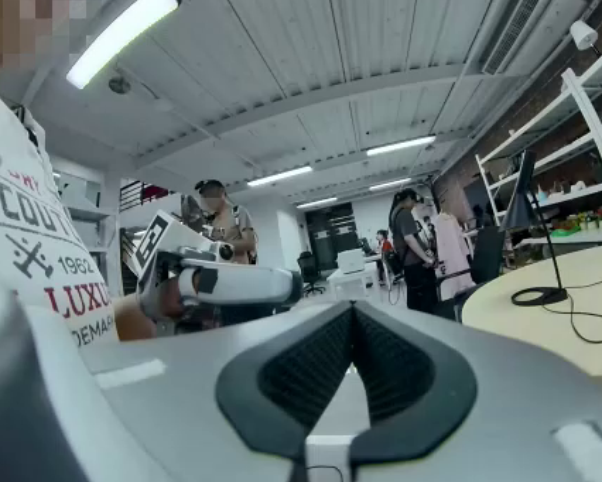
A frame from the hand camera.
the lamp near (519, 212) distance from lens (m) = 0.47
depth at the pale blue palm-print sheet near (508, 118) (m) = Can't see any pale blue palm-print sheet.
